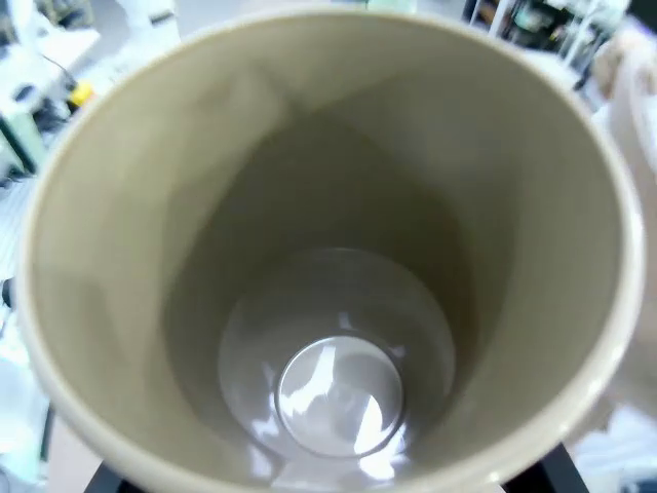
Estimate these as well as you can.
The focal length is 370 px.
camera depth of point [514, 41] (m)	2.4
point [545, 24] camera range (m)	2.1
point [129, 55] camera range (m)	0.7
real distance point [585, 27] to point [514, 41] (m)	0.6
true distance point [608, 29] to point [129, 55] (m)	3.5
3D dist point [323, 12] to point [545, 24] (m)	3.1
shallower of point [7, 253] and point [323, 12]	point [323, 12]
